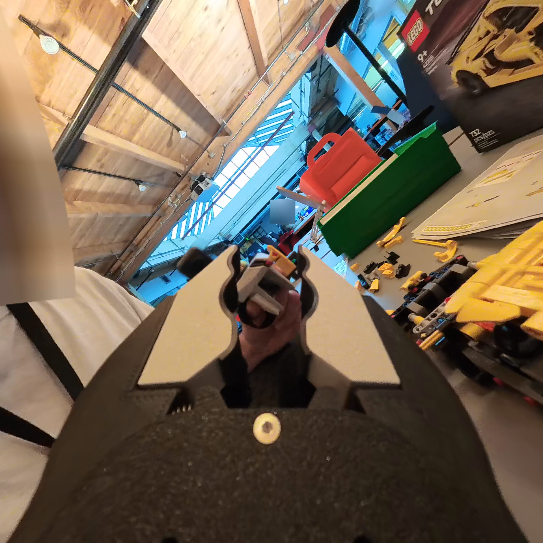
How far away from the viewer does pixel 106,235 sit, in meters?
about 4.794 meters
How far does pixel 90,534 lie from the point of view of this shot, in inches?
about 1.5 inches
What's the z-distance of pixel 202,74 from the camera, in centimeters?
about 357.5 centimeters
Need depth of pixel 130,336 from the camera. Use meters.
about 0.076 meters
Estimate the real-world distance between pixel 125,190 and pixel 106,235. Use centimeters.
about 116.8 centimeters
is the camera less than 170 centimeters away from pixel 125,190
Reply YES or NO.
NO
